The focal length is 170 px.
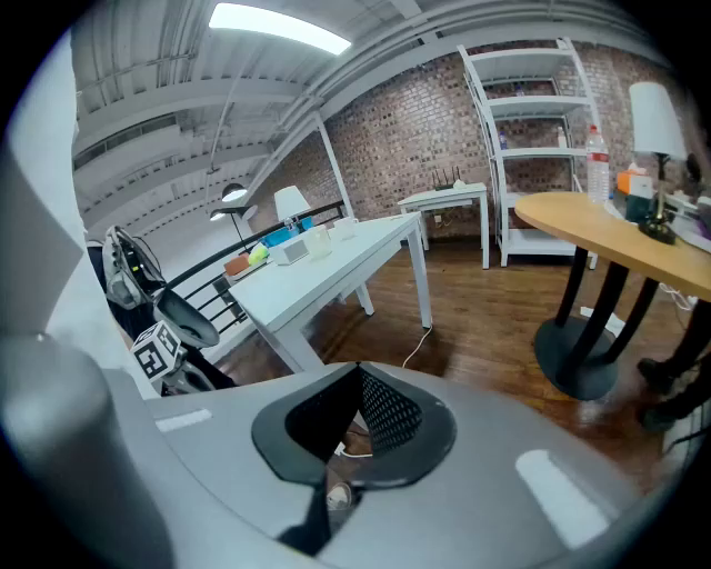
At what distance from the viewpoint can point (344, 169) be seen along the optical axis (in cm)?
243.3

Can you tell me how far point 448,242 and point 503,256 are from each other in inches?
35.85

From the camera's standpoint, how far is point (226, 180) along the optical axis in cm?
381.2

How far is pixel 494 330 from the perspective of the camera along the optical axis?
860mm

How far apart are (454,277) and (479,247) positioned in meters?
0.704

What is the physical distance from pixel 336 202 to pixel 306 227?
5.431ft

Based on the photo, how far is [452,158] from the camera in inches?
59.92

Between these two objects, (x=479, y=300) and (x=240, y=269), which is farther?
(x=479, y=300)

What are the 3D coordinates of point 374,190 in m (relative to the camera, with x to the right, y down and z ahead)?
(0.266, -1.385, 2.361)

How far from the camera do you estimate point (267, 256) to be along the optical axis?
0.943m

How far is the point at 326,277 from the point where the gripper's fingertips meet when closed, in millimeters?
284

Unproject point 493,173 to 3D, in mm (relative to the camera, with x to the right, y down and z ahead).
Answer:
(1428, -1129, 1286)

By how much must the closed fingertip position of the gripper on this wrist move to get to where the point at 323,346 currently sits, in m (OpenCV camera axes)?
(-0.265, 0.471, 1.188)

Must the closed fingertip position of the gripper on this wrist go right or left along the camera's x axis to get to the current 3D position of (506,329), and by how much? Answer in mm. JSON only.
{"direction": "right", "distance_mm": 938}

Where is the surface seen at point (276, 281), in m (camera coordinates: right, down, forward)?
(-0.246, 0.001, 0.477)

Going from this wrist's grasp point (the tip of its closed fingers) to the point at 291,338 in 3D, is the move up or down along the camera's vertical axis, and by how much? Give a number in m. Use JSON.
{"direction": "down", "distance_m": 0.060}

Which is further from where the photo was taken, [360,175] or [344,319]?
[360,175]

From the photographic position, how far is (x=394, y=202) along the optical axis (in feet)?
7.494

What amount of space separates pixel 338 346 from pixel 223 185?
572.5 centimetres

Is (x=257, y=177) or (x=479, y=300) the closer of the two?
(x=479, y=300)

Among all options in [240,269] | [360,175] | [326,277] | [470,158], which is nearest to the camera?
[326,277]

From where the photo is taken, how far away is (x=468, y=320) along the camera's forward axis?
1010mm

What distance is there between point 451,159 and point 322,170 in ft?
7.162

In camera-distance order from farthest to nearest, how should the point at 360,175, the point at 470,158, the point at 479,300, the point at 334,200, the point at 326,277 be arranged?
1. the point at 334,200
2. the point at 360,175
3. the point at 470,158
4. the point at 479,300
5. the point at 326,277

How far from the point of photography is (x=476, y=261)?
1.522m

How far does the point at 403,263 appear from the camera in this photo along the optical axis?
6.630 ft

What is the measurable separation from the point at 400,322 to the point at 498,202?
1.655 m
